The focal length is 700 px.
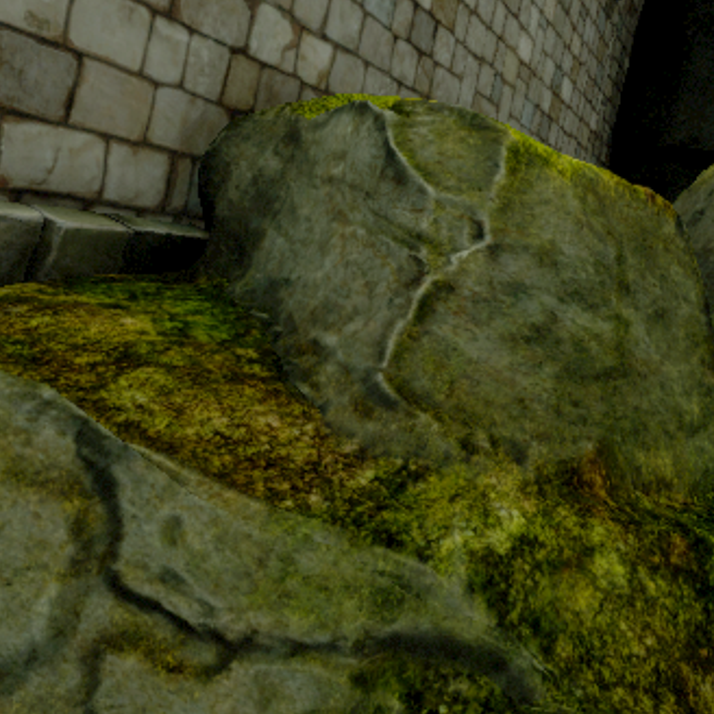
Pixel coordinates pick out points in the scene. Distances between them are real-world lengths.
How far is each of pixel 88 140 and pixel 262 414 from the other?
2.20 m

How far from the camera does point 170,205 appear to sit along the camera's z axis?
13.7ft

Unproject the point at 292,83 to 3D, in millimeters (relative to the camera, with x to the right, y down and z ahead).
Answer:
(-443, -1914, 4712)

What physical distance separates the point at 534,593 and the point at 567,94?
31.2 feet

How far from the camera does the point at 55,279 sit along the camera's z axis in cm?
332

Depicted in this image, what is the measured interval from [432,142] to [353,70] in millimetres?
3175

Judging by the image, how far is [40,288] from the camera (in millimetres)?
2950

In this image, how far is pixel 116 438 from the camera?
1.93 metres

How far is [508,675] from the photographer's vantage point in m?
1.65

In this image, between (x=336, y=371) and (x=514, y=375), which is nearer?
(x=514, y=375)

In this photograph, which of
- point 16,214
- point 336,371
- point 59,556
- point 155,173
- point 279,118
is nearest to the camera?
point 59,556

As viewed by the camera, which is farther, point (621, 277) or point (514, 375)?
point (621, 277)

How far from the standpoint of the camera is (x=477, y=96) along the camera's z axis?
7.20 meters

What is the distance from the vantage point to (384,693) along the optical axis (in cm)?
164

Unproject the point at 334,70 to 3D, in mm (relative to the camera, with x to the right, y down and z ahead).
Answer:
(-170, -2163, 5043)

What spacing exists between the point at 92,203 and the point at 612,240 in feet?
8.75

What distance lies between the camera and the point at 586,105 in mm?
10657

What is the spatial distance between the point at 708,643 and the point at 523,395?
82cm

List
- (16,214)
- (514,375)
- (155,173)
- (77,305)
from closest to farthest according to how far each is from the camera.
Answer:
(514,375)
(77,305)
(16,214)
(155,173)

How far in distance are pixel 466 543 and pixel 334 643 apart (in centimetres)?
39

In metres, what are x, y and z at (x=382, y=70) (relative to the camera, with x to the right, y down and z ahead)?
(0.21, -2.40, 5.56)

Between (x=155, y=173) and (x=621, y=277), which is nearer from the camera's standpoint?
(x=621, y=277)

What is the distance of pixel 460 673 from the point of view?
1.66 metres
